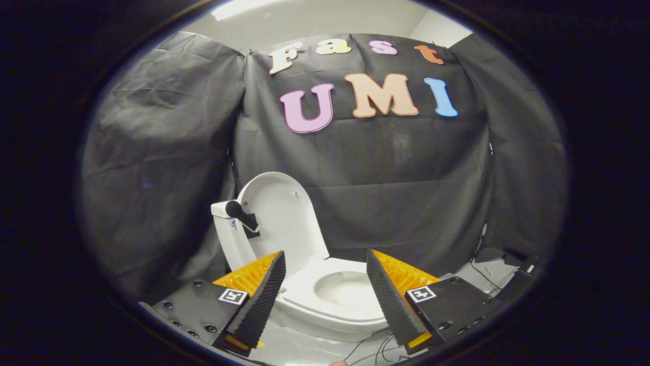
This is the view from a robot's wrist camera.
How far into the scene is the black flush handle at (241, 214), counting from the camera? It's about 15.0 in away.
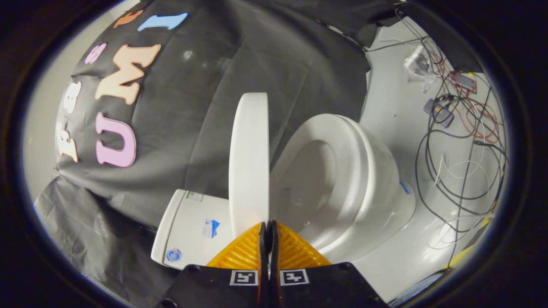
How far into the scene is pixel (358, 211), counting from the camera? It's about 6.9 in away.
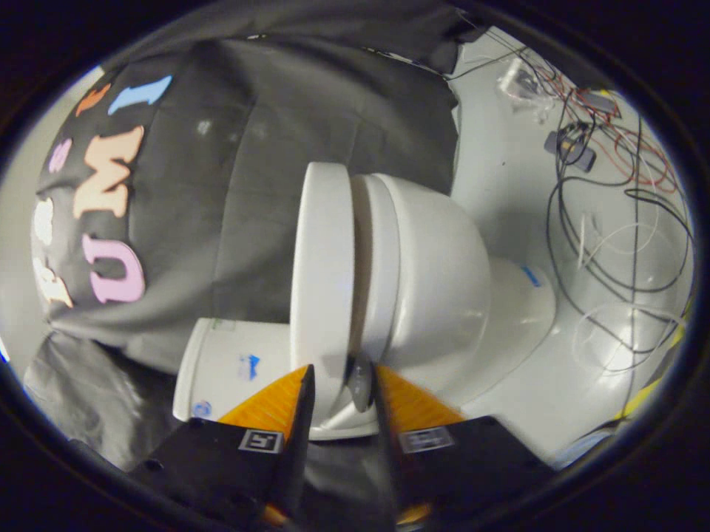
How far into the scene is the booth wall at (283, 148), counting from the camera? It's about 24.4 in away.
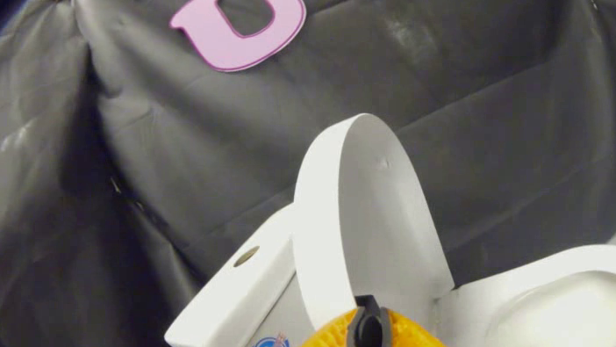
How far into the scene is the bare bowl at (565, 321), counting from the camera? It's about 10.2 in away.
